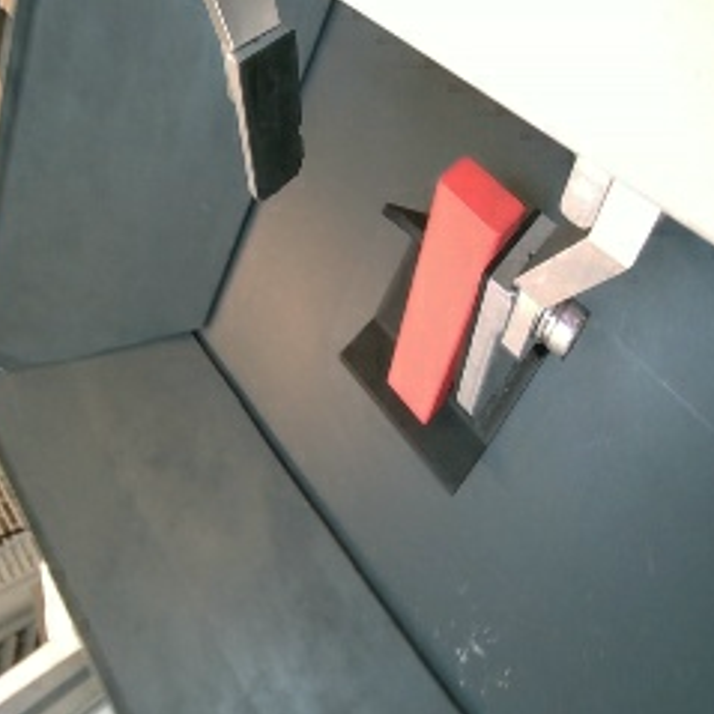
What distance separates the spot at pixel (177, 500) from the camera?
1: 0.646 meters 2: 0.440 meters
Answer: 2
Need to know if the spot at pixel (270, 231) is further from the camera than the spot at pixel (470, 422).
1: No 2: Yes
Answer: 2
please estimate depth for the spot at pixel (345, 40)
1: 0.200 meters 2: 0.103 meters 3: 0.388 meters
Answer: 3
